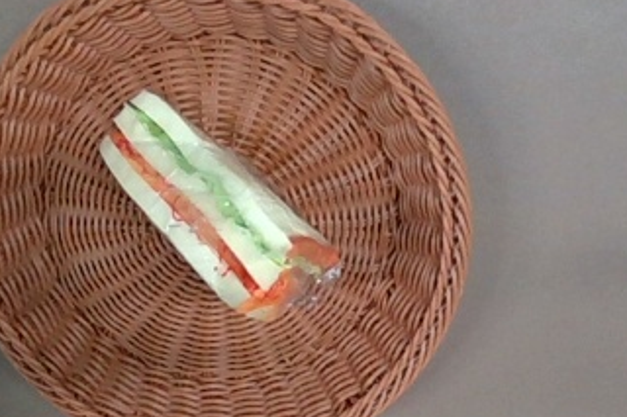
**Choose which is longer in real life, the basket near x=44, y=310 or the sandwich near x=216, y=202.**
basket

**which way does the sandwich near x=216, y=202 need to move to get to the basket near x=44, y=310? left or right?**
left

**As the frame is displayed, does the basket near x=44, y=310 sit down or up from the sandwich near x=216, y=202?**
down

